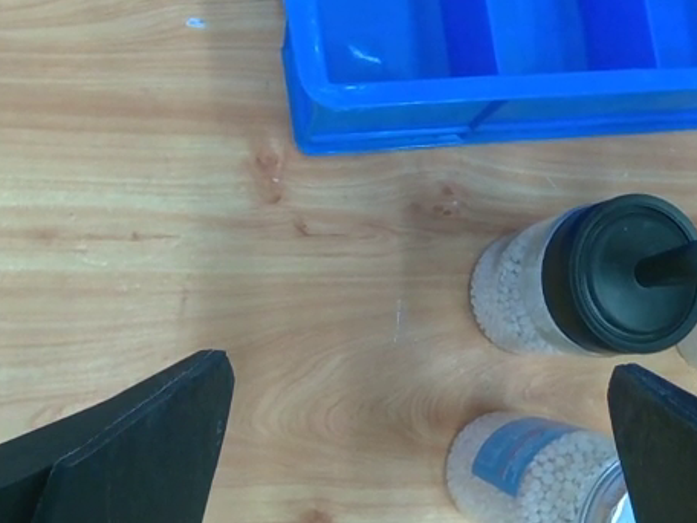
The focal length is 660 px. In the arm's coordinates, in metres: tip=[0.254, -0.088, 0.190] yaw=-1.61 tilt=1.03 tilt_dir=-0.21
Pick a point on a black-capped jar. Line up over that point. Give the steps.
Black-capped jar: pixel (616, 272)
Where the gripper would land: (320, 375)
Offset right in the image ≈ 0.094 m
Offset up in the image ≈ 0.039 m
Image right, in the arm's axes = (cos(yaw), sin(yaw)) = (cos(-1.61), sin(-1.61)) = (-0.039, -0.999)
Image up, in the arm's axes = (-sin(yaw), cos(yaw)) = (0.999, -0.039)
Move = offset right × image right + offset up × image up = 0.094 × (-0.039, -0.999) + 0.039 × (0.999, -0.039) = (0.035, -0.095) m
New position = tip + move = (0.254, -0.088) + (0.035, -0.095) = (0.289, -0.183) m
Length of the move = √(0.035² + (-0.095)²) = 0.101 m
Lined up before the move (within 0.02 m)? 0.101 ≥ 0.02, so no
